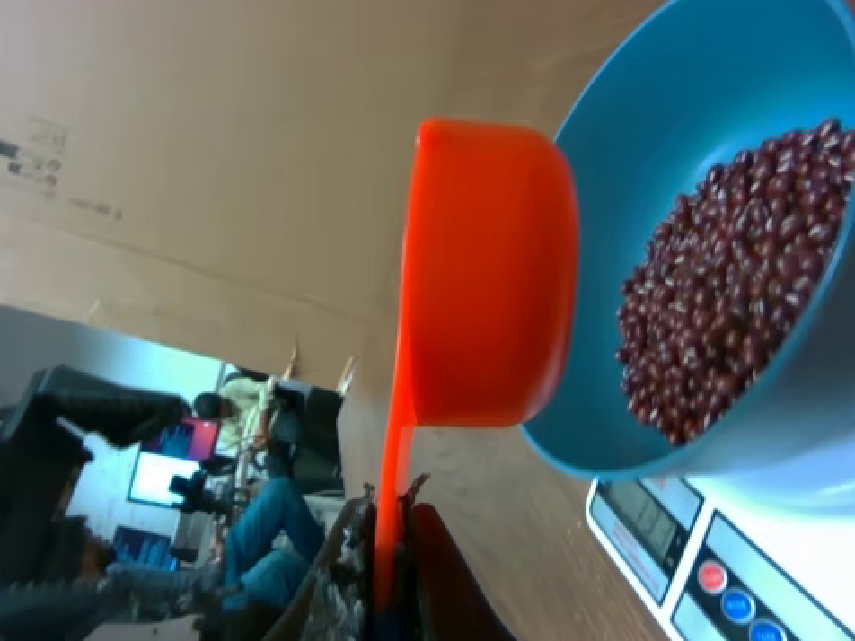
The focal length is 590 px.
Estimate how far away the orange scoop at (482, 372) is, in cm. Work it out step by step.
Real size ≈ 2.9 cm
Edge pixels: (395, 364), (558, 380)
Size in the image = √((558 − 395)² + (380 − 364)²) = 164 px
Depth = focal length × real size / size in the image = 590 × 2.9 / 164 = 10.4 cm
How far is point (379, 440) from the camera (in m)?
0.77
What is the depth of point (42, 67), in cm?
83.3
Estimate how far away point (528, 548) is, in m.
0.38
